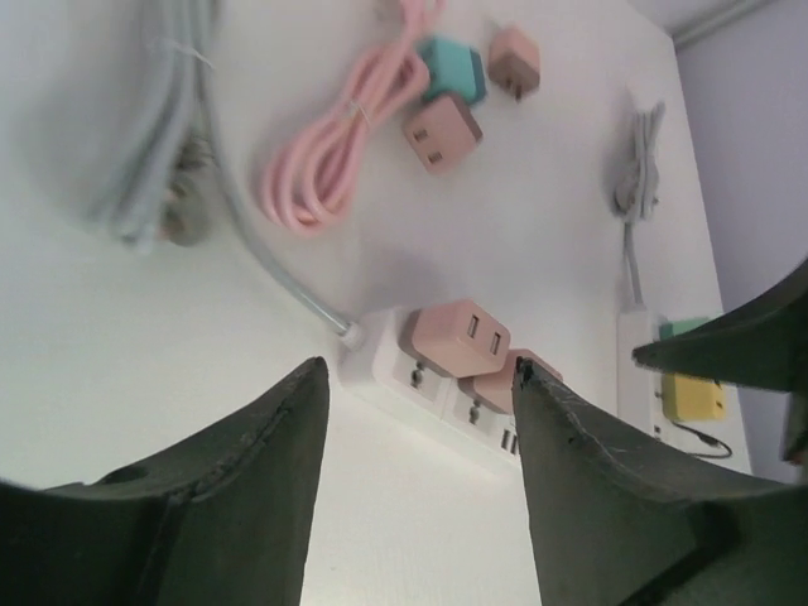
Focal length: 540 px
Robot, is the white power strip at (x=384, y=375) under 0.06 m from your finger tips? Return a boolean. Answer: false
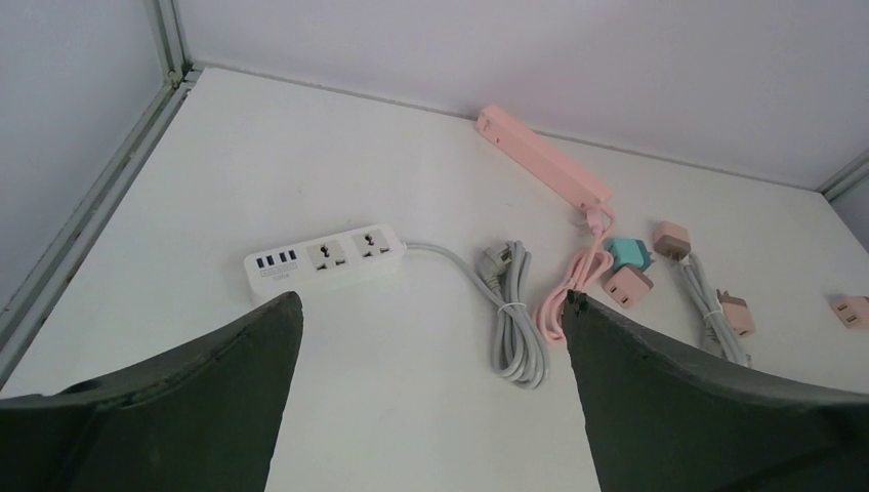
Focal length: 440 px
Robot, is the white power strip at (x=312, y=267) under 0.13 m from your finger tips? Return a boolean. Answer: false
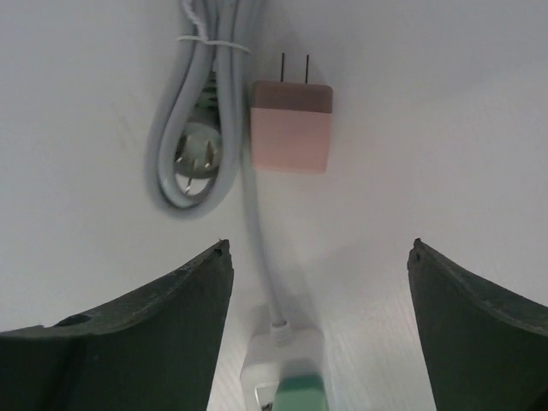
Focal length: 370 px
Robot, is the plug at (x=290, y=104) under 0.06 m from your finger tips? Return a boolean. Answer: false
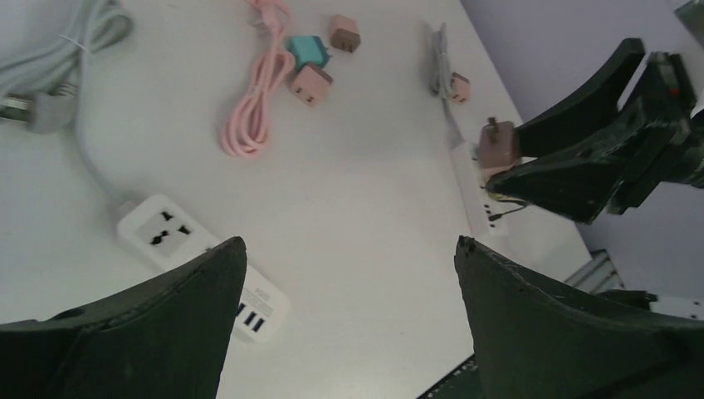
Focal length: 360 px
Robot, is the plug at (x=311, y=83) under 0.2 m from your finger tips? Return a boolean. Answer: false
